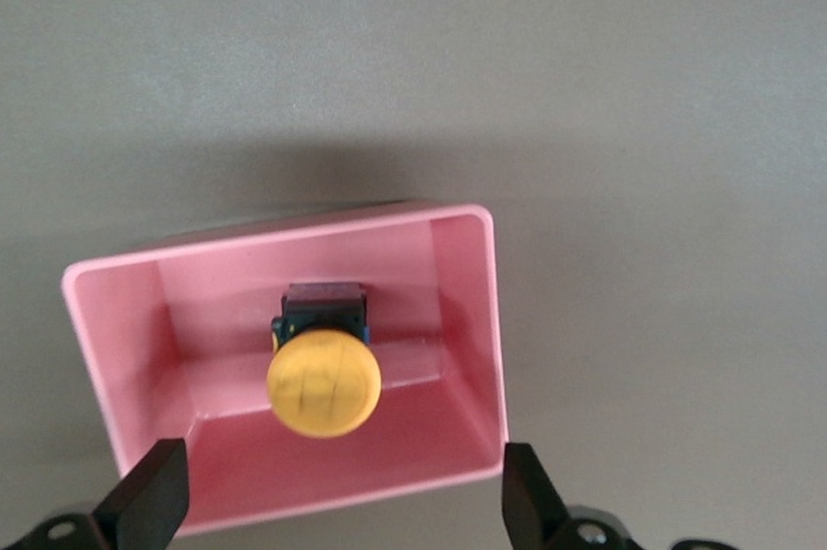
<question>Are my fingertips within 7.1 cm of the pink bin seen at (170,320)? Answer yes or no.</question>
<answer>No</answer>
<question>Are my fingertips within 1 cm of the matte yellow button? Answer yes or no.</question>
<answer>No</answer>
